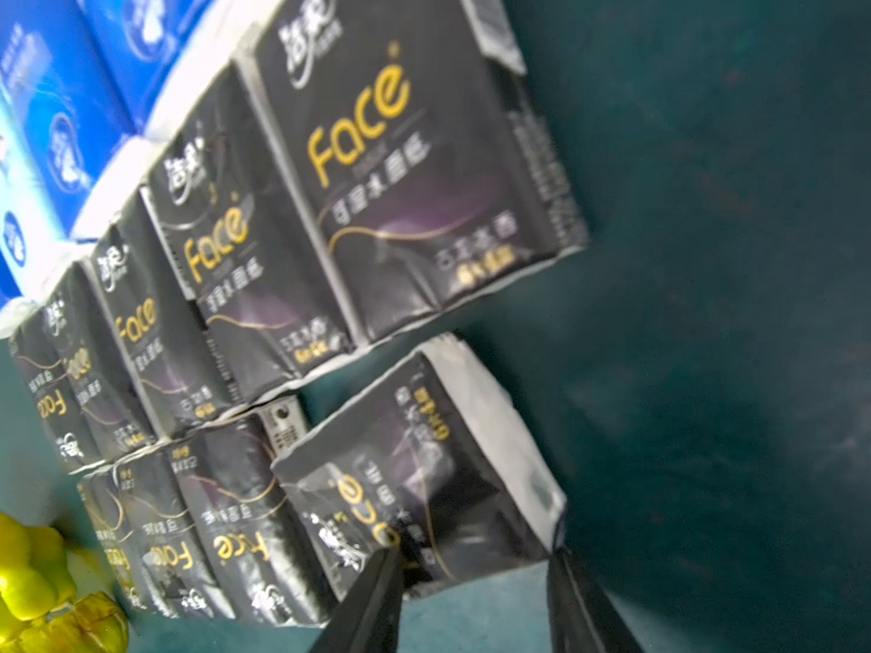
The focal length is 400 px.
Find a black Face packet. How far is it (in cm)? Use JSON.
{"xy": [174, 560], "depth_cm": 14.1}
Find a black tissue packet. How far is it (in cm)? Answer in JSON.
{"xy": [225, 216], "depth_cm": 9.3}
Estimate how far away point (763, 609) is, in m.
0.080
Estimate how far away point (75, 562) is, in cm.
25.6
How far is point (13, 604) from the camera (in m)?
0.224
